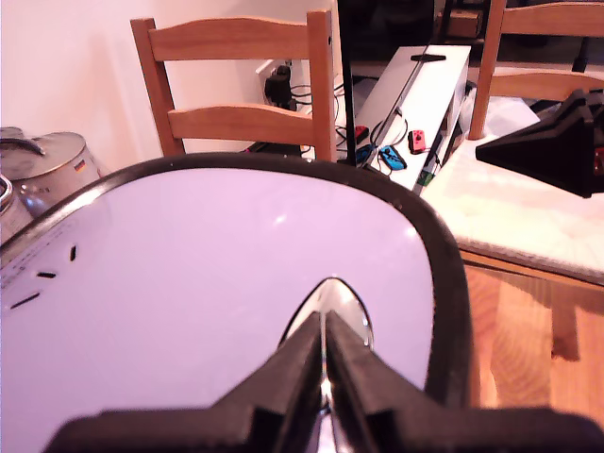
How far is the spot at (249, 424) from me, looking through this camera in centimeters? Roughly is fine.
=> 6 cm
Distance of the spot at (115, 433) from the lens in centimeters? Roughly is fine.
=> 6 cm
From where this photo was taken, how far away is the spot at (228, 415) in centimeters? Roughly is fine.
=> 6 cm
